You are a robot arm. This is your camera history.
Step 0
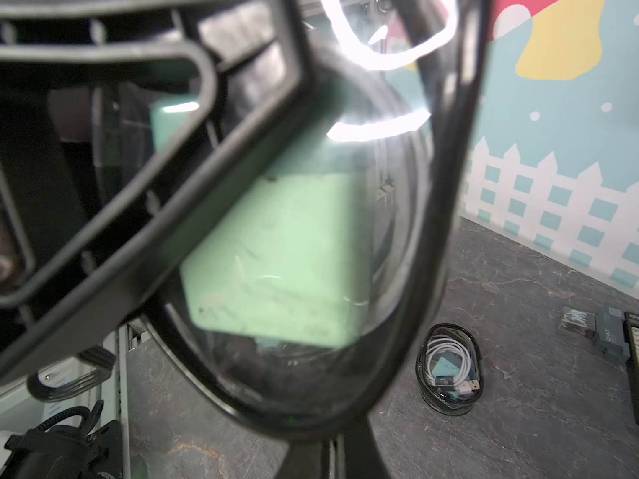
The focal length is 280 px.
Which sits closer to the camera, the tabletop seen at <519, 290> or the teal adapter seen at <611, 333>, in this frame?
The teal adapter
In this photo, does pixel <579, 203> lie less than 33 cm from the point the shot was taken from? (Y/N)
N
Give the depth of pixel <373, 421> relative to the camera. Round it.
About 38 cm
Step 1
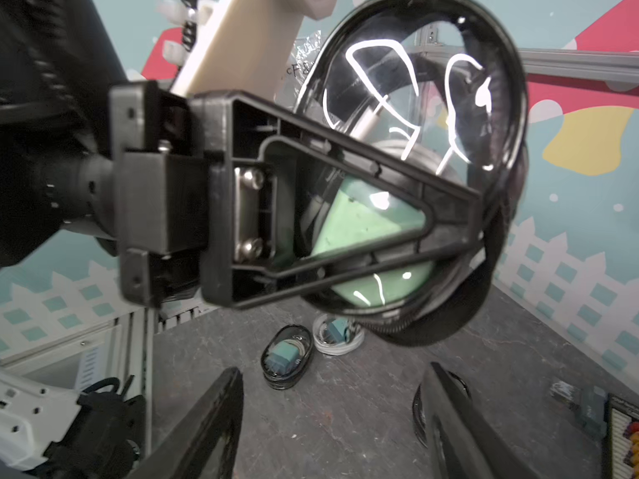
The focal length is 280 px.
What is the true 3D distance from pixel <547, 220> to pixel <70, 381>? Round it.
About 94 cm
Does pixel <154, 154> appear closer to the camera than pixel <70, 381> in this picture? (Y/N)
Y
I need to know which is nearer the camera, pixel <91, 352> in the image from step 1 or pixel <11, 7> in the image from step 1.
Pixel <11, 7> in the image from step 1
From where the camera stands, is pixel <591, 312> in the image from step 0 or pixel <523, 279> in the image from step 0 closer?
Pixel <591, 312> in the image from step 0
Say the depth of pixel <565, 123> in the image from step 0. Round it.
About 42 cm
